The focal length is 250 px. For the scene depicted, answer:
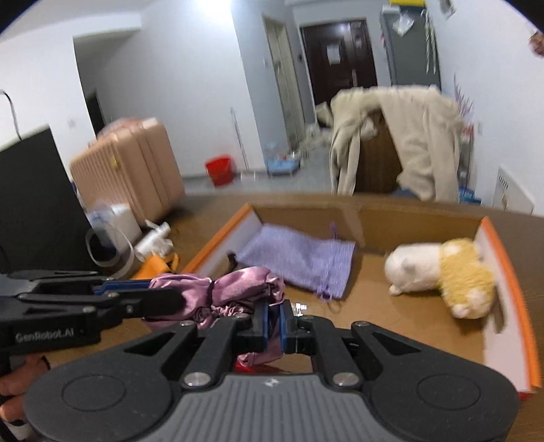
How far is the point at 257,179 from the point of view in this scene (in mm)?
2809

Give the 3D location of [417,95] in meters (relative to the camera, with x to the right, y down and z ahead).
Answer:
(0.517, -0.540, 0.682)

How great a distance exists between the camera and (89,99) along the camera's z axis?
300.8 cm

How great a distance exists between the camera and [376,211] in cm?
29.8

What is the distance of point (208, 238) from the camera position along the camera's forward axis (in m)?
0.452

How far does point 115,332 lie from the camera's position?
0.296 metres

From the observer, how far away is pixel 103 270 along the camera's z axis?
1.445 ft

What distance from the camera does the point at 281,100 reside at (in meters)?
2.983

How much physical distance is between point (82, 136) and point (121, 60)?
1634 millimetres

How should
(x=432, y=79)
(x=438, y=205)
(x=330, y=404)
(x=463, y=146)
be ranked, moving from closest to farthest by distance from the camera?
(x=330, y=404)
(x=438, y=205)
(x=463, y=146)
(x=432, y=79)

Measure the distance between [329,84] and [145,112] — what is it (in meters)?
3.045

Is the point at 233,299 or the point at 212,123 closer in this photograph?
the point at 233,299

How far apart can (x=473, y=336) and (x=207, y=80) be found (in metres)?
3.016

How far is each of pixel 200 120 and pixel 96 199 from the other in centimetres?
259.5

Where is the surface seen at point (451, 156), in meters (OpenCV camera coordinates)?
(0.628, -0.314, 0.688)

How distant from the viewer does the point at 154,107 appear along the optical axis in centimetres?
275.7

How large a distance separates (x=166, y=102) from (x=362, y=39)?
3.263 metres

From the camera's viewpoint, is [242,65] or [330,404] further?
[242,65]

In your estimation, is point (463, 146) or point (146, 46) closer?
point (463, 146)

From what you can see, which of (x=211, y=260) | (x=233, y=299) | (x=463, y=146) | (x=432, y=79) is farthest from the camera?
(x=432, y=79)

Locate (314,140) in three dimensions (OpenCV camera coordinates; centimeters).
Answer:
(62.2, -158.1, 354.0)

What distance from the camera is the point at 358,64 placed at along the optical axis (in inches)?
128.04

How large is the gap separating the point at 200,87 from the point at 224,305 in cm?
300.3
